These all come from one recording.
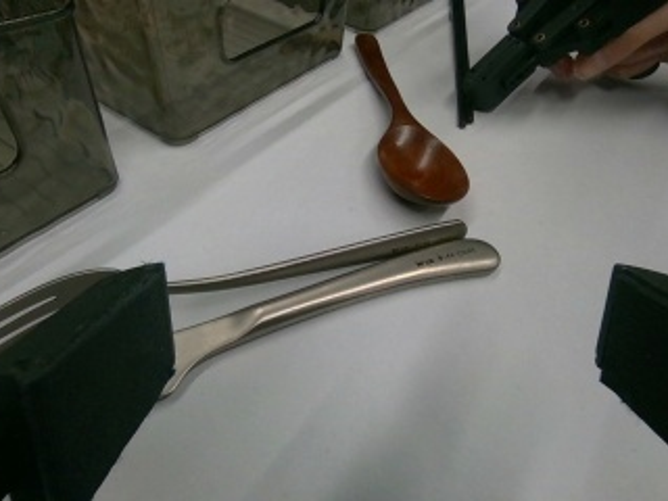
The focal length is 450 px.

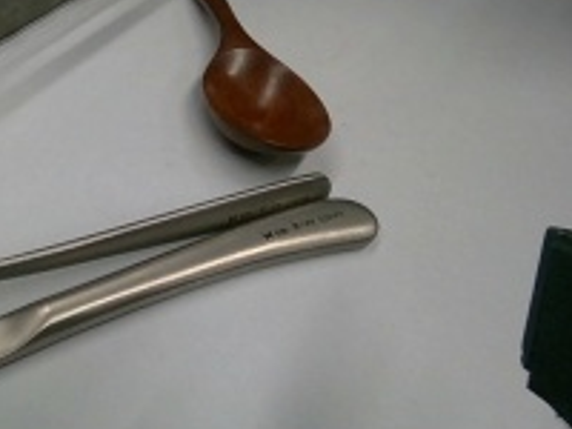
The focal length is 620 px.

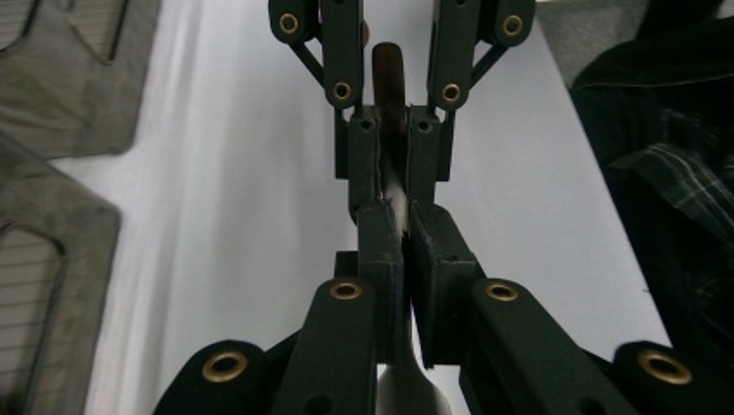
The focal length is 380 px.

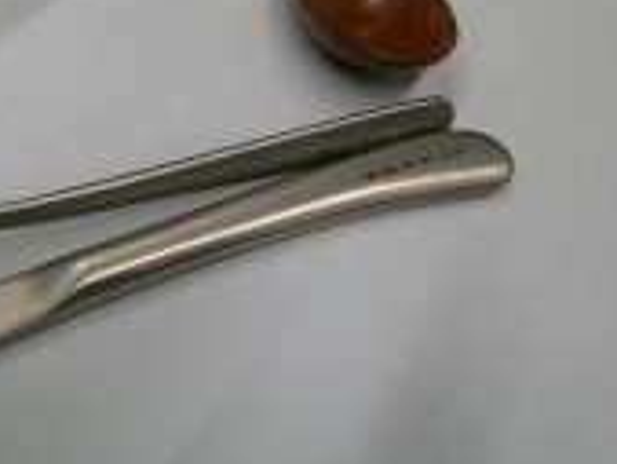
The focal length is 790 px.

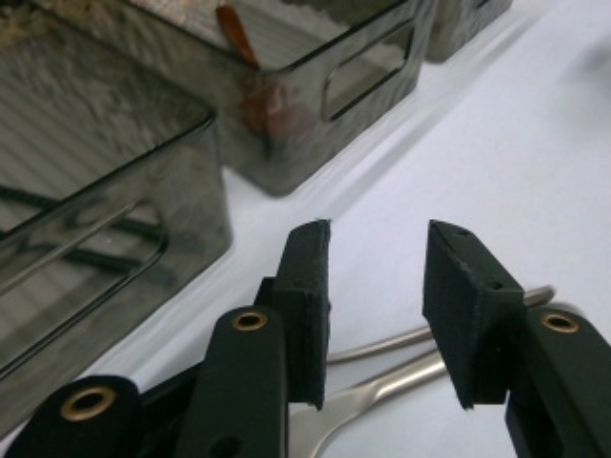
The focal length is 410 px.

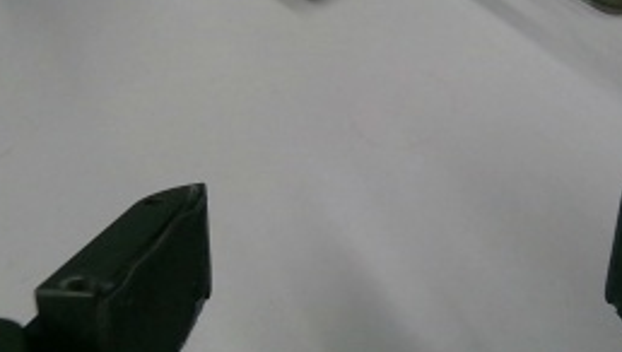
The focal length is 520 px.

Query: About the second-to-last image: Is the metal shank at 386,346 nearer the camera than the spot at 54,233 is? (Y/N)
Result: N.
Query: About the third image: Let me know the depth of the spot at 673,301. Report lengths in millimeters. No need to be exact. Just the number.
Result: 237
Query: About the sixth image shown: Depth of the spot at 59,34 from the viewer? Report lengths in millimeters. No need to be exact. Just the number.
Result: 268
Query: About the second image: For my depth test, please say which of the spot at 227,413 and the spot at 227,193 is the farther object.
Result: spot at 227,193
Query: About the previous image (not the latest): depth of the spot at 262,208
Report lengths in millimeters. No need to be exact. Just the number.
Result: 224
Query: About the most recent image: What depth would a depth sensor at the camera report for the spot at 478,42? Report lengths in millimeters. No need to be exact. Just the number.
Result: 201
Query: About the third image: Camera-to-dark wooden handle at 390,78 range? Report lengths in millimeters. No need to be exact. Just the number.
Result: 106
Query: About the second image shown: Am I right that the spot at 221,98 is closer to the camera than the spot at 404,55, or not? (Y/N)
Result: Y.
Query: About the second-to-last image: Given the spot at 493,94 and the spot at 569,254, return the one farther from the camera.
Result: spot at 493,94
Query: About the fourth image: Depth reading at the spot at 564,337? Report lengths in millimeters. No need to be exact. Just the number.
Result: 171
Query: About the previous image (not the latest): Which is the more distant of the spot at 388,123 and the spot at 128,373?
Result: spot at 388,123
